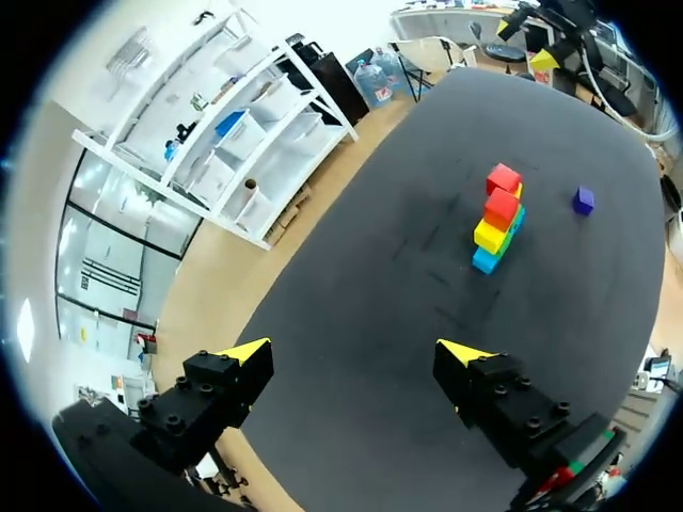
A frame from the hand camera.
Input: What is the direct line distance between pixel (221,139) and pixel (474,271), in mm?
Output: My estimate is 1418 millimeters.
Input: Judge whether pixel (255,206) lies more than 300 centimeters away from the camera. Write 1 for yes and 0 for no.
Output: 0
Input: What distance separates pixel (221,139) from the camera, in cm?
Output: The depth is 103.0 centimeters.
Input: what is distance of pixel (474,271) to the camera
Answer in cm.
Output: Roughly 28.4 centimeters from the viewpoint.
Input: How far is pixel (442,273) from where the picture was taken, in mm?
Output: I'd say 306 millimeters.
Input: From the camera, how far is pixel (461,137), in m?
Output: Maybe 0.364 meters.
